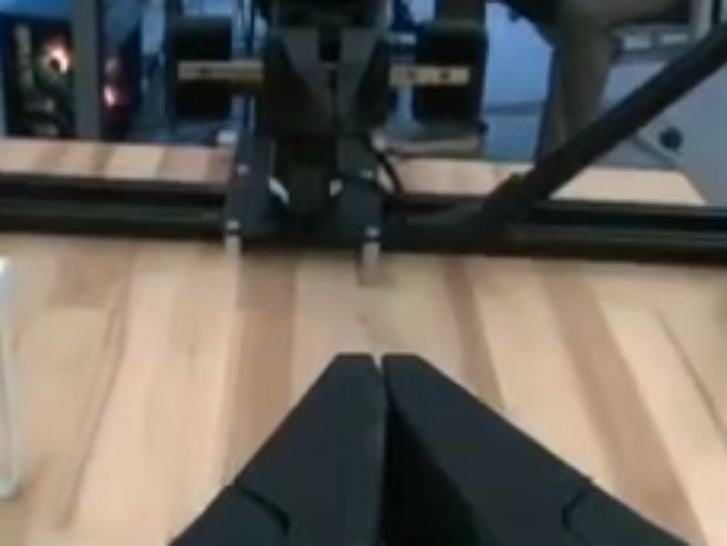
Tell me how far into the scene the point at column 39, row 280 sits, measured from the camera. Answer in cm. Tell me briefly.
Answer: From the viewpoint of this photo, the point at column 39, row 280 is 76.1 centimeters away.
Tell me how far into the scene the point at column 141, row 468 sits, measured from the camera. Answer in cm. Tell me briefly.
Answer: From the viewpoint of this photo, the point at column 141, row 468 is 58.4 centimeters away.
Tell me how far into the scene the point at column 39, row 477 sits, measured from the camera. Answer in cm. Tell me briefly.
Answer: From the viewpoint of this photo, the point at column 39, row 477 is 57.1 centimeters away.
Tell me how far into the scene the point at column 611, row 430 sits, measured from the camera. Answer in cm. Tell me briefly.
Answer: From the viewpoint of this photo, the point at column 611, row 430 is 65.1 centimeters away.
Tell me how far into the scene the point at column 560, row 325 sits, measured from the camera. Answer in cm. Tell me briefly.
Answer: From the viewpoint of this photo, the point at column 560, row 325 is 76.0 centimeters away.
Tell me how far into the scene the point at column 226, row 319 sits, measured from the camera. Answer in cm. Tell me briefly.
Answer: From the viewpoint of this photo, the point at column 226, row 319 is 73.5 centimeters away.
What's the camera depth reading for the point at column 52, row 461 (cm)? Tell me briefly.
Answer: The point at column 52, row 461 sits 58.3 centimeters from the camera.
